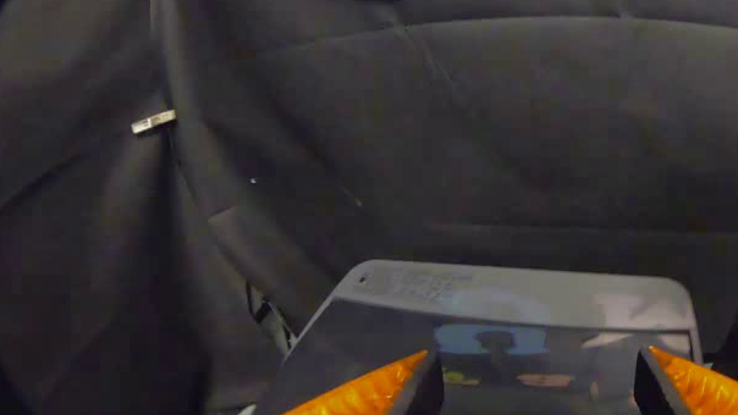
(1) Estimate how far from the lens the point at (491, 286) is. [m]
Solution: approx. 0.330m
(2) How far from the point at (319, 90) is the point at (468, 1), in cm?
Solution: approx. 30.5cm
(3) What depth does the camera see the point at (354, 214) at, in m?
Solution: approx. 0.801m
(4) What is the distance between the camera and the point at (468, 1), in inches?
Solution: approx. 19.0in
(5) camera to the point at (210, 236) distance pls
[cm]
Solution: approx. 98.7cm
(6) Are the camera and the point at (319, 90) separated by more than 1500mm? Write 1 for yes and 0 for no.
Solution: 0
